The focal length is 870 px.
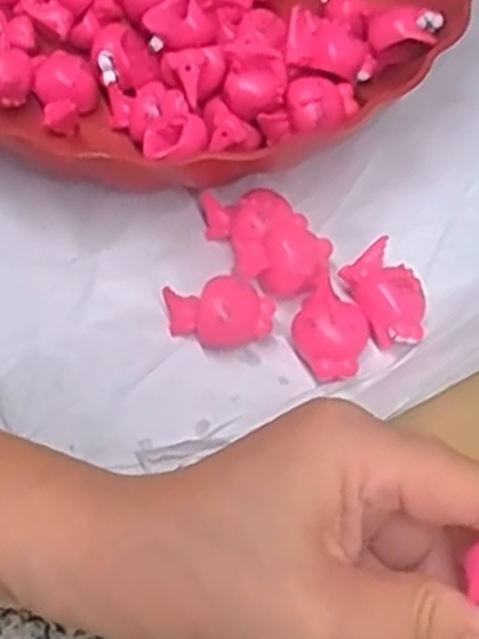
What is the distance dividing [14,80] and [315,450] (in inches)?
8.25

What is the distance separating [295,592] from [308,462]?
3.1 cm

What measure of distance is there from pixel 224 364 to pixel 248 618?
12.0 centimetres

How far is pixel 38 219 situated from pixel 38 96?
5.3cm

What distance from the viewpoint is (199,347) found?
0.310 metres

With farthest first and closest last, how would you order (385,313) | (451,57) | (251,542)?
1. (451,57)
2. (385,313)
3. (251,542)

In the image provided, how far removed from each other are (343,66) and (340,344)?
0.359 feet

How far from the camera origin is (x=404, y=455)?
0.707 ft

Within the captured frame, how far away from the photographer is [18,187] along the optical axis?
13.35 inches

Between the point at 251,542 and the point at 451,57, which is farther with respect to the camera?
the point at 451,57

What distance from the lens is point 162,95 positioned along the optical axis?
0.337m

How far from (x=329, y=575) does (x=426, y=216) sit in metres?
0.174

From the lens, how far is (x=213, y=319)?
29.8 cm

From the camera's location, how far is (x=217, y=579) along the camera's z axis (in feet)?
0.672

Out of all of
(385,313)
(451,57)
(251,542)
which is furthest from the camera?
(451,57)

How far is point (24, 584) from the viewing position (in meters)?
0.223

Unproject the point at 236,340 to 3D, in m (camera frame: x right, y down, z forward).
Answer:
(-0.002, 0.007, 0.304)

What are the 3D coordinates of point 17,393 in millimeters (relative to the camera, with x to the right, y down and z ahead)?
(-78, 26, 300)

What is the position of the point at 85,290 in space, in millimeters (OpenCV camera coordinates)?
(-57, -11, 319)

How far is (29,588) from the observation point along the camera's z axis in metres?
0.223

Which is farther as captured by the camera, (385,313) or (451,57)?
(451,57)

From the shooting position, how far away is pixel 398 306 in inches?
11.88
